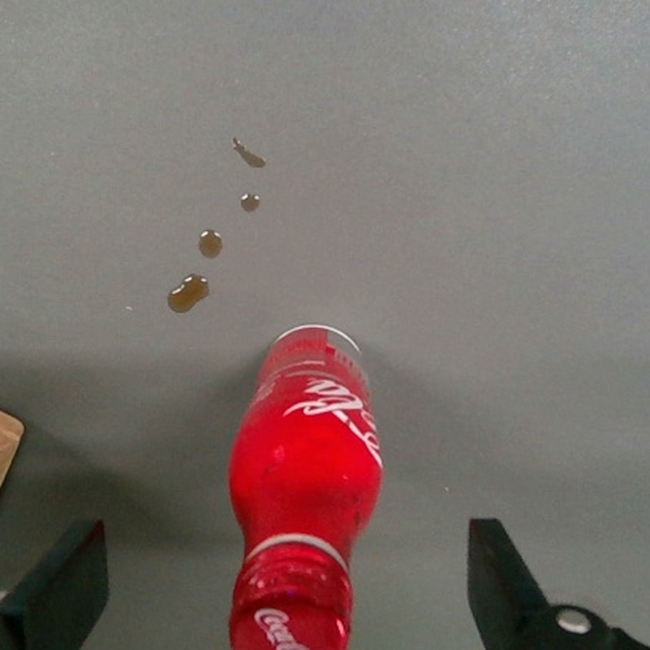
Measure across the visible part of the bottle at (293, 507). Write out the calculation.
Physical span ≈ 4.3 cm
Edge pixels: (233, 507), (374, 507)
Span in pixels = 374 − 233 = 141 px
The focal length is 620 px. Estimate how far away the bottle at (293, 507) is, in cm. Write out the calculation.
Depth = focal length × physical span / span in pixels = 620 × 4.3 / 141 = 18.9 cm
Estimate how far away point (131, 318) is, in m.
0.308
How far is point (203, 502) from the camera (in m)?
0.332
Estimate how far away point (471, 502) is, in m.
0.333
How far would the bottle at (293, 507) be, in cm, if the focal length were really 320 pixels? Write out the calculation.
Depth = focal length × physical span / span in pixels = 320 × 4.3 / 141 = 9.8 cm
